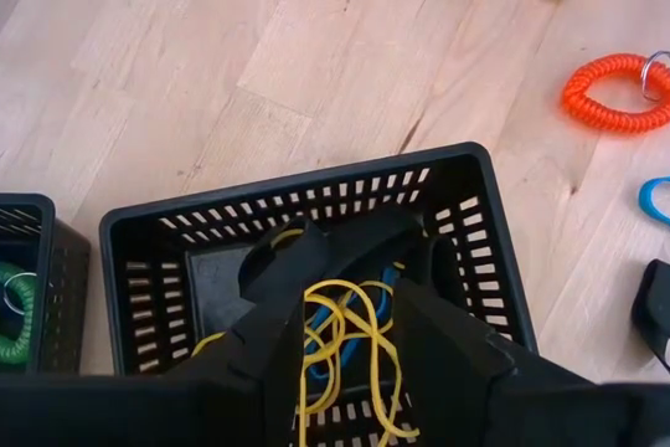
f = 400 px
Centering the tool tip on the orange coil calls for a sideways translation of 15.3 centimetres to the right.
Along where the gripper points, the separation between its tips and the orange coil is 12.7 centimetres.
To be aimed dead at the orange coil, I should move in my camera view up.
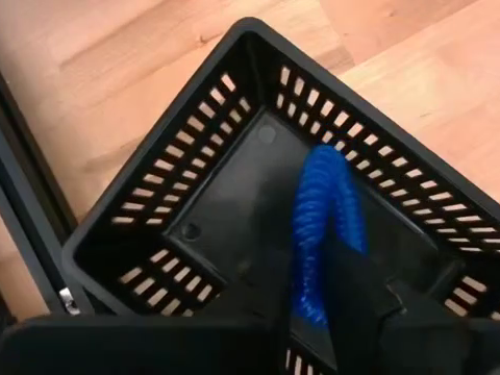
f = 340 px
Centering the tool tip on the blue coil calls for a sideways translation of 0.9 centimetres to the right.
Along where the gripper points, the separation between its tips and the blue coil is 1.4 centimetres.
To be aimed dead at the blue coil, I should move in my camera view up.
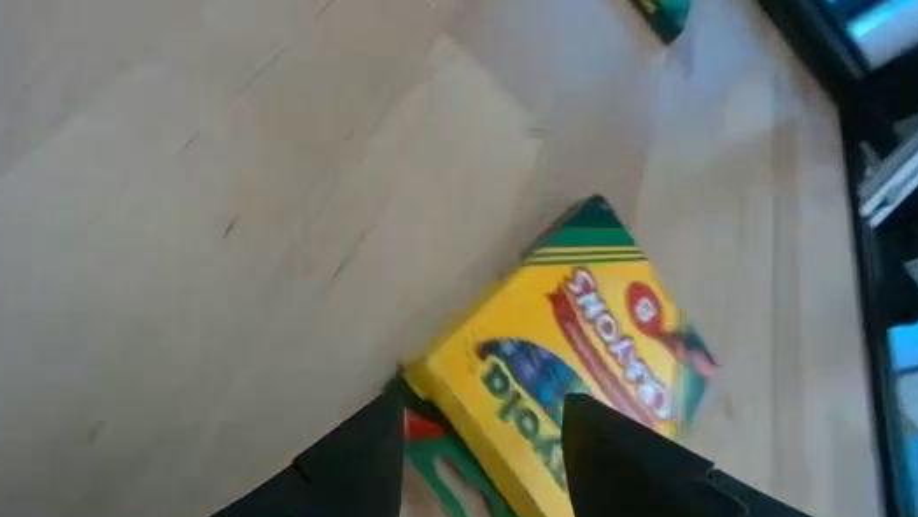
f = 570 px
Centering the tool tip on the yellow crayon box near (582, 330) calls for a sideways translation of 3.1 centimetres to the right.
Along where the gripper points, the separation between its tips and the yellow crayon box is 4.8 centimetres.
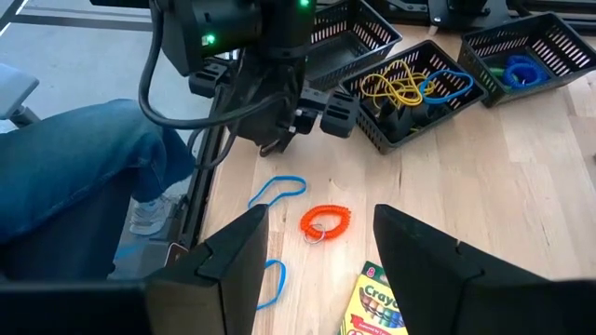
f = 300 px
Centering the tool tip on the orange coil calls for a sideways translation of 2.6 centimetres to the right.
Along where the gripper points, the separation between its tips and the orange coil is 22.2 centimetres.
